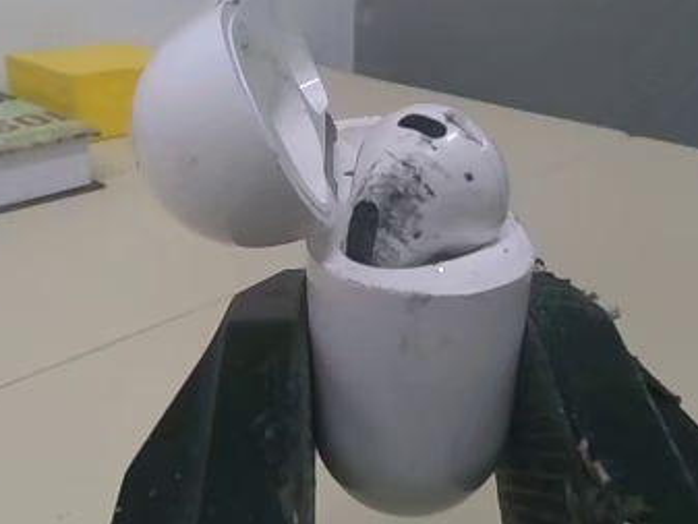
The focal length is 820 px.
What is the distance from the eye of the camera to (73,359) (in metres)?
0.302

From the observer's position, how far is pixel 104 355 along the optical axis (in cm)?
30.4

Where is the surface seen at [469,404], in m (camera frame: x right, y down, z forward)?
(0.011, 0.013, 0.073)

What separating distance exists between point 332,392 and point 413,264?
0.049 ft

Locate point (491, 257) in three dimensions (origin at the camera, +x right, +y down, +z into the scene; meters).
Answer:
(0.012, 0.000, 0.071)

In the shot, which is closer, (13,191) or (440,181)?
(440,181)

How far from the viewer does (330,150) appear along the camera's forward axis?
0.237ft

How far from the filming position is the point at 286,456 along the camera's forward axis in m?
0.062

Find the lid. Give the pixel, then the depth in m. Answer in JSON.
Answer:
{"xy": [212, 127], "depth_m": 0.064}

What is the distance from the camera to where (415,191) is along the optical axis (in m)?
0.068

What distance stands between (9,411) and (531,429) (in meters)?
0.238

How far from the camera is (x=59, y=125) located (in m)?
0.497

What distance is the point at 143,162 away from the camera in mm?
69

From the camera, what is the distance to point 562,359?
71mm

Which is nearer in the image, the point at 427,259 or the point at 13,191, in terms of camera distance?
the point at 427,259

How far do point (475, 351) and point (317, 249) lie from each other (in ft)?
0.053
